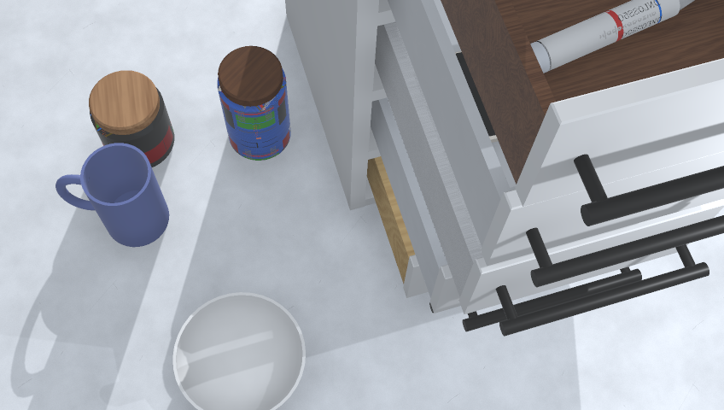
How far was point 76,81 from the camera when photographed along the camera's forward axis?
107.6 centimetres

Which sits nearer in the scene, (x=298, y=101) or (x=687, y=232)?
(x=687, y=232)

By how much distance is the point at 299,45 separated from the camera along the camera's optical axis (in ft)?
3.531

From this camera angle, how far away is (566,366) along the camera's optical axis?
0.954 m

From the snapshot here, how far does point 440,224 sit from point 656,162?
24.4 cm

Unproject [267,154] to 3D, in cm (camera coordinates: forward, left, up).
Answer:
(102.4, 10.5, 5.6)

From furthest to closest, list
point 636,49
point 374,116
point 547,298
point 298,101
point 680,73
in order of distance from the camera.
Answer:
point 298,101 > point 374,116 > point 547,298 > point 636,49 > point 680,73

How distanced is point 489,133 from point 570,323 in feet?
1.299

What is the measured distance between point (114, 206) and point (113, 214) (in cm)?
2.2

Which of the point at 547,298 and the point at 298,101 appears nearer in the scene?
the point at 547,298

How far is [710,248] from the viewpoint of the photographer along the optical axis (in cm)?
101.1

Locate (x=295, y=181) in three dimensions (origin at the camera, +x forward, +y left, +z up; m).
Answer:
(1.031, 0.074, 0.026)

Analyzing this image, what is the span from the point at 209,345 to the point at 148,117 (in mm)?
243

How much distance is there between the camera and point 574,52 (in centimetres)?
52.9

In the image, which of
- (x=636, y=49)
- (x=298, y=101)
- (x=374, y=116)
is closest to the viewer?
(x=636, y=49)

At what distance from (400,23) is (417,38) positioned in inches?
1.67

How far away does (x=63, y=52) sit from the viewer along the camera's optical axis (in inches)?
42.99

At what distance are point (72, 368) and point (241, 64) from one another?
0.353 meters

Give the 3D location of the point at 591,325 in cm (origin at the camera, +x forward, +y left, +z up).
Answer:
(97.2, -24.1, -12.7)

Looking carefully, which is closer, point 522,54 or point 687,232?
point 522,54

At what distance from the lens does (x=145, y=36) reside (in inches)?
43.47

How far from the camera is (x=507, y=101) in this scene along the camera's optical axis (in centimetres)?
49.0

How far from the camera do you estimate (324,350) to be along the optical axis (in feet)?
3.128
